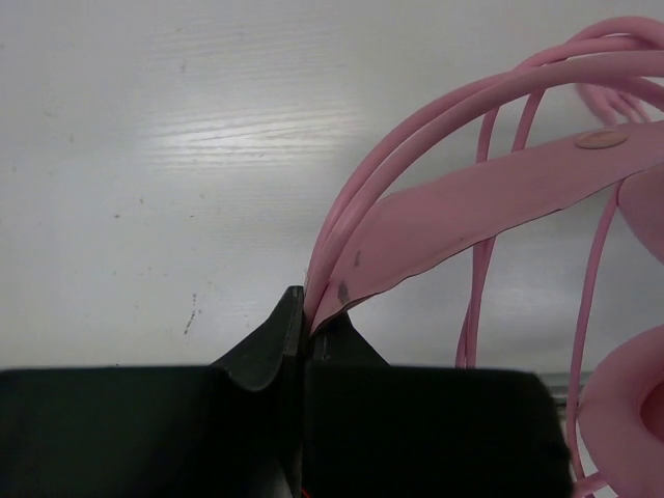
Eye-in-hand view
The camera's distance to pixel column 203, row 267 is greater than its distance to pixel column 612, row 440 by 18.9cm.
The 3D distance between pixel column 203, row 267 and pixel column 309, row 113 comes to 15.2cm.
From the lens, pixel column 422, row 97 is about 30.3cm away.
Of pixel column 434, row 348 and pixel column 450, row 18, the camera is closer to pixel column 450, row 18.
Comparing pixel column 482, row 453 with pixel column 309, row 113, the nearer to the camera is pixel column 482, row 453.
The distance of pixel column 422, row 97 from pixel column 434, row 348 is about 20.6cm.
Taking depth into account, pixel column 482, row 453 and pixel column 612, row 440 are 16.6cm apart.
